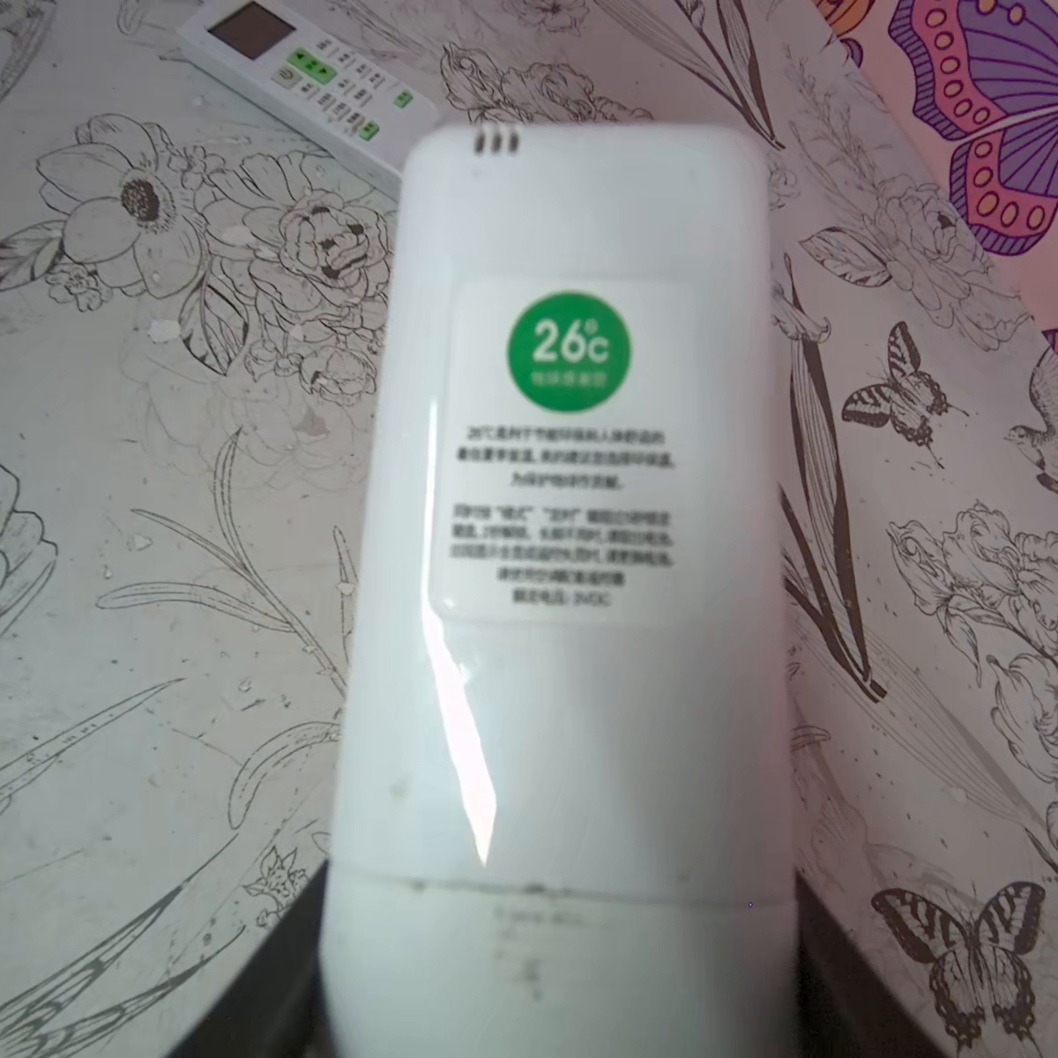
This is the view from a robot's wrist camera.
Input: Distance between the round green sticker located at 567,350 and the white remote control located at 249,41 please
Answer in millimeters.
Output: Approximately 335 mm.
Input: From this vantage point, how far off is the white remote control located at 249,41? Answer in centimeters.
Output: Approximately 29.7 cm.
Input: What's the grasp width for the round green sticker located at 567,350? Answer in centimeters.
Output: Approximately 1.6 cm.
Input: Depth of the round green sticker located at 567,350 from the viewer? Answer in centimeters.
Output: Approximately 7.6 cm.
